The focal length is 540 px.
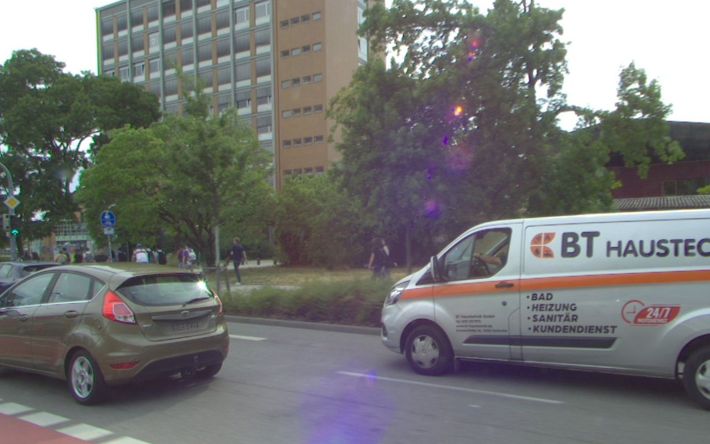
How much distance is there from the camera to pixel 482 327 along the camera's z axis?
6.34m

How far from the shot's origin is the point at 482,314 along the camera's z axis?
6388 millimetres

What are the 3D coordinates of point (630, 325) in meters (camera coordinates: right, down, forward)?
(2.89, 1.04, 5.40)

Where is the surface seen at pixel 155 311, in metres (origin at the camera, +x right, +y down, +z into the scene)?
(-2.01, 0.88, 5.64)

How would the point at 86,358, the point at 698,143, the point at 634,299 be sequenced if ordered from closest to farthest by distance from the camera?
the point at 634,299 < the point at 86,358 < the point at 698,143

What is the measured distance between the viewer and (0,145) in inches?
2049

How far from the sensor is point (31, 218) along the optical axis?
52.2m

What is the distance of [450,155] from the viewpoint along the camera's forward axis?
1920 centimetres

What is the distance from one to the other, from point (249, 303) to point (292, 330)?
256 centimetres

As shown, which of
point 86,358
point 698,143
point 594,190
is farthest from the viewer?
point 698,143

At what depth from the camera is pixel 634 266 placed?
17.9 feet

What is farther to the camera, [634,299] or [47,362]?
[47,362]

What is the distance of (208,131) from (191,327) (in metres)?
8.70

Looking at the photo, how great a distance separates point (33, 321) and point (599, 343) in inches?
249

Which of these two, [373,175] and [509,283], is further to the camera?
[373,175]

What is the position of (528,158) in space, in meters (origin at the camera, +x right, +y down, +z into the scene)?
(5.95, -2.08, 18.13)

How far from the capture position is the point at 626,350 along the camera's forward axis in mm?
5376

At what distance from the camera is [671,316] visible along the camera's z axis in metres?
5.18

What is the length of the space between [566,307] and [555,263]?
49 centimetres

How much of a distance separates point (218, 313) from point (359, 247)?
2343 cm

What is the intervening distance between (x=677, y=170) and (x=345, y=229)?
3397 centimetres

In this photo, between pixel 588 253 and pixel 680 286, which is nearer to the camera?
pixel 680 286

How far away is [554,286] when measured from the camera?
5872 mm
